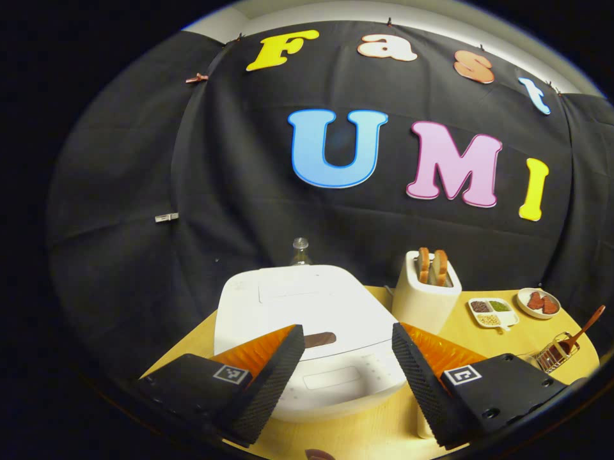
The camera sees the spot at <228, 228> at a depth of 31 in.
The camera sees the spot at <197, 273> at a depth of 32 in.
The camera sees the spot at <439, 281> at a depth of 14 in.
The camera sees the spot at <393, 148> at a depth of 21 in.
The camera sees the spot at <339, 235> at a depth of 26 in.
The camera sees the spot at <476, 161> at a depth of 18 in.
